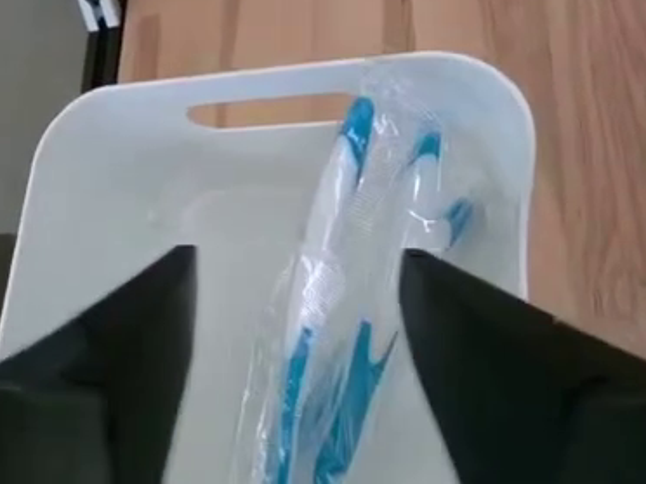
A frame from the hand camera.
> Report fingertip-to-white bin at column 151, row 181 range. Answer in centimeters. Round it. Don't use digits.
eleven centimetres
